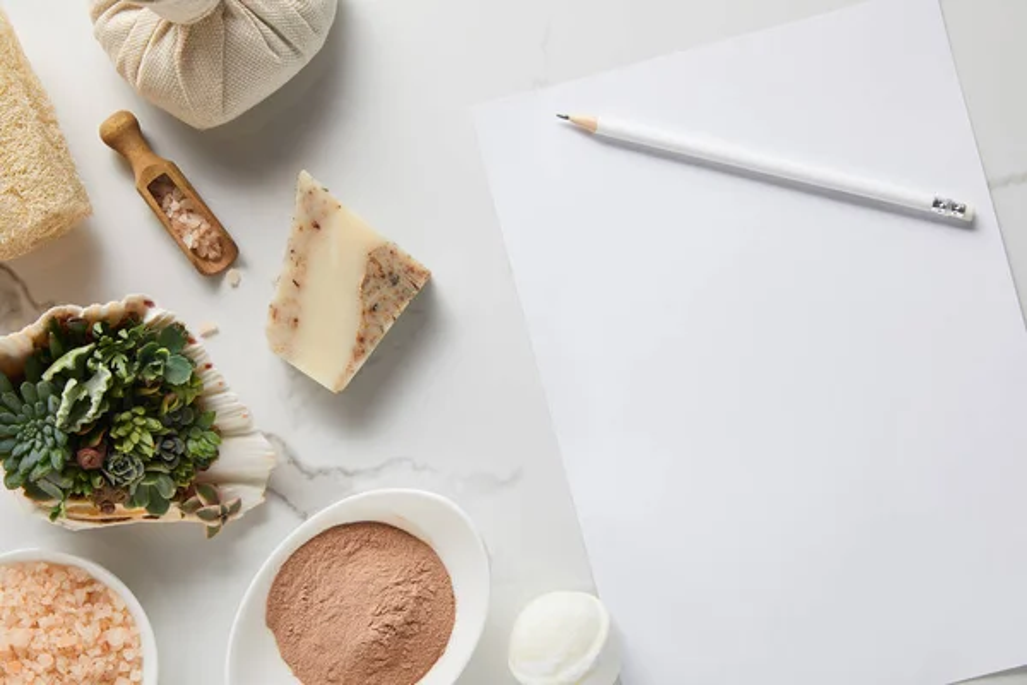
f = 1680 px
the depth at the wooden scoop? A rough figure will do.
Roughly 73 centimeters

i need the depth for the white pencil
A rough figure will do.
Roughly 74 centimeters

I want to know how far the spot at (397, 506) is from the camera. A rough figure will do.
Roughly 72 centimeters

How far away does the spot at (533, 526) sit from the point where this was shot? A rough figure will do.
Roughly 74 centimeters

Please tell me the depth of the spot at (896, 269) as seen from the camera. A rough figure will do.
Roughly 74 centimeters

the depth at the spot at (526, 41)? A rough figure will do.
Roughly 74 centimeters

